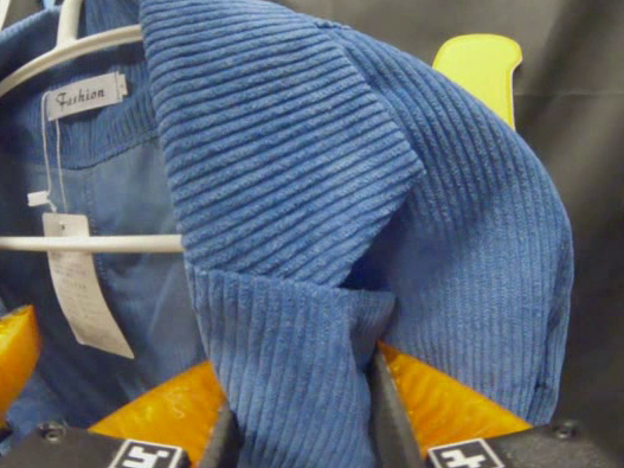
The point at (x=398, y=412) vs the point at (x=432, y=269): is the first one nearer the camera? True or false?
true

Distance between the point at (x=432, y=269) and the point at (x=580, y=241) please
about 0.549 metres

what's the real distance the point at (x=469, y=367) to the point at (x=398, y=412)
about 0.044 metres

please estimate depth for the point at (x=469, y=367)
about 0.119 metres

Taking the point at (x=423, y=269) as the reference, how far behind it is the point at (x=153, y=286) in depth?
about 0.053 metres

How far away does the point at (x=580, y=241) sit from the point where this was shot?
about 0.504 metres

Quick sanity check: the point at (x=227, y=305) more than 0.2 metres out from the camera? True or false?
false

